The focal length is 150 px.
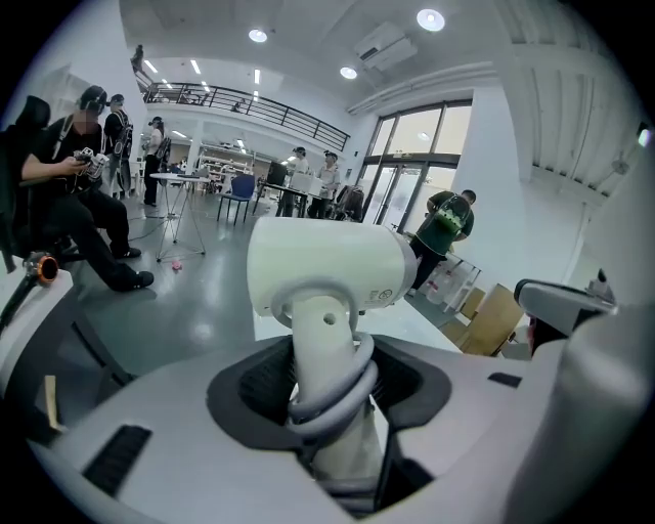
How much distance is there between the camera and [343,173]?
517.7 centimetres

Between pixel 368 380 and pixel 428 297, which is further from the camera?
pixel 428 297

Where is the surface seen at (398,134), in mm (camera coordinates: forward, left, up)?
(3570, -2122, 3753)

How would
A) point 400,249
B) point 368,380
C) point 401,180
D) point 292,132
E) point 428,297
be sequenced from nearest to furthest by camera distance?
1. point 368,380
2. point 400,249
3. point 428,297
4. point 401,180
5. point 292,132

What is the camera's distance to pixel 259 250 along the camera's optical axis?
86mm

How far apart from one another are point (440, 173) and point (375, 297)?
159.57 inches

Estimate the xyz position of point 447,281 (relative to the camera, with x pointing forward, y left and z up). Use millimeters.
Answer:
(1841, -1700, -296)

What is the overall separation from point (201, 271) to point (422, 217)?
3879 millimetres

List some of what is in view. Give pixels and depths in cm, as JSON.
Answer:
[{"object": "hair dryer", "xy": [329, 268], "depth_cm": 9.3}]

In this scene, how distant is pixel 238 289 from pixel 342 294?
43.80 inches

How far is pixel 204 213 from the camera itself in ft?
6.87

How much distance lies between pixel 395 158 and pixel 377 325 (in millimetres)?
4710

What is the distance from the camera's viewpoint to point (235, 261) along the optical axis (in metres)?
1.27

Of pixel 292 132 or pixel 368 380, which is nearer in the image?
pixel 368 380

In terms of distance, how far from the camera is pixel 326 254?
0.10 m

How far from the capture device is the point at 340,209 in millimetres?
4580

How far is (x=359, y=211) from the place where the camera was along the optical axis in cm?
439.5

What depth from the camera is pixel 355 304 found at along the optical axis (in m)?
0.10
